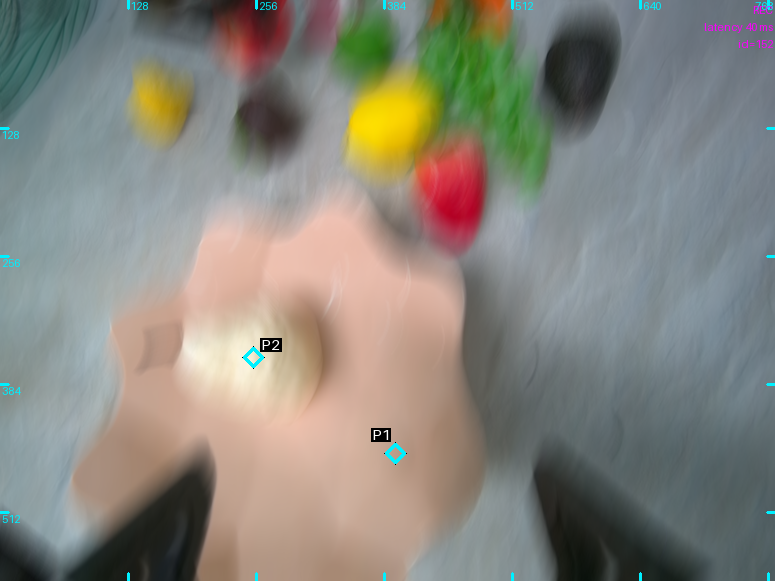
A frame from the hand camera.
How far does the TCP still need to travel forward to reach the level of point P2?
Roughly 10.0 cm
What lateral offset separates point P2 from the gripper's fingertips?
Left: 7.1 cm
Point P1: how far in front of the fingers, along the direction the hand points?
Roughly 7.8 cm
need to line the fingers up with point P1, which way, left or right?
Right
